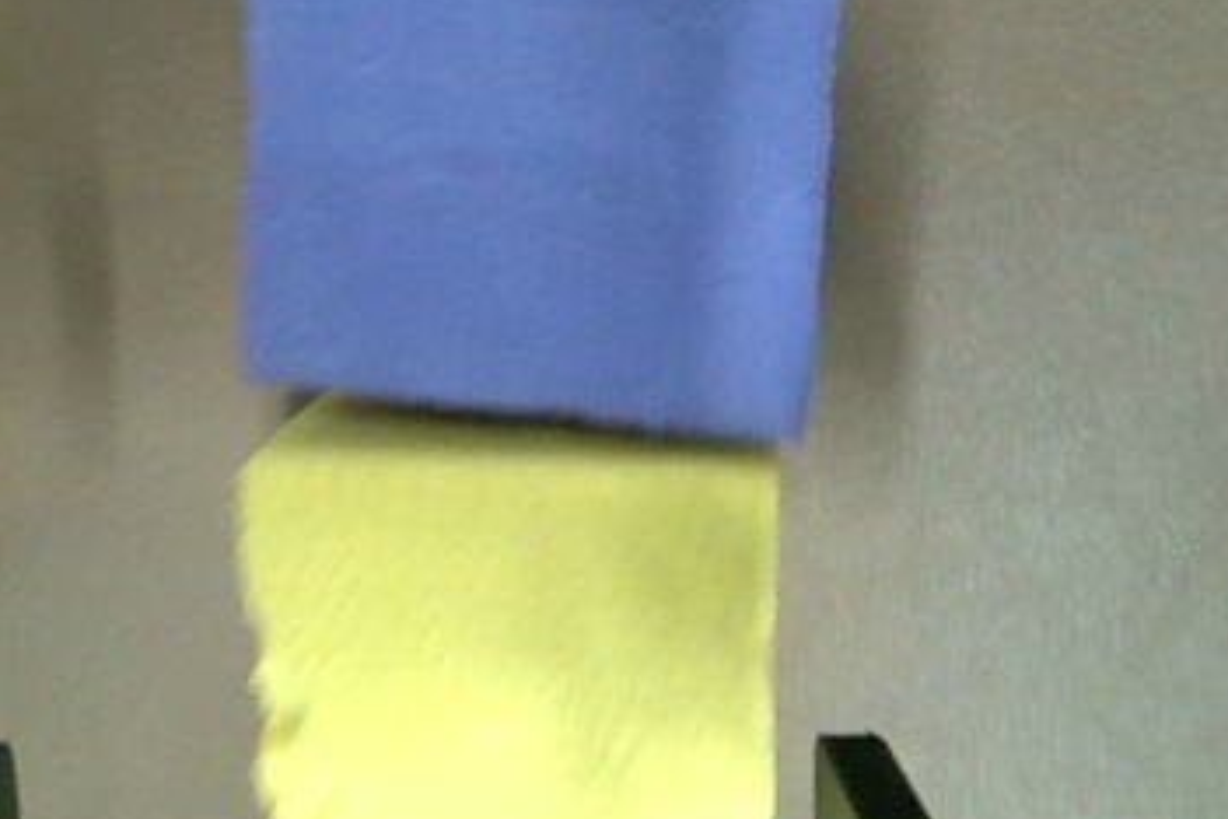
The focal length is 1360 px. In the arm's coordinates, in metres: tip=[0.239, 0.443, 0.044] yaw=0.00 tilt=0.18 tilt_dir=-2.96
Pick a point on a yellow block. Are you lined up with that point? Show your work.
Yellow block: pixel (512, 621)
Where the gripper would land: (419, 753)
Error right in the image ≈ 0.014 m
Error up in the image ≈ 0.024 m
Image right, in the arm's axes = (cos(yaw), sin(yaw)) = (cos(0.00), sin(0.00)) = (1.000, 0.000)
Image up, in the arm's axes = (-sin(yaw), cos(yaw)) = (0.000, 1.000)
Move = error right × image right + error up × image up = 0.014 × (1.000, 0.000) + 0.024 × (0.000, 1.000) = (0.014, 0.024) m
Goal = tip + move = (0.239, 0.443) + (0.014, 0.024) = (0.253, 0.467) m
Length of the move = √(0.014² + 0.024²) = 0.028 m
Lined up (within 0.02 m)? 0.028 ≥ 0.02, so no
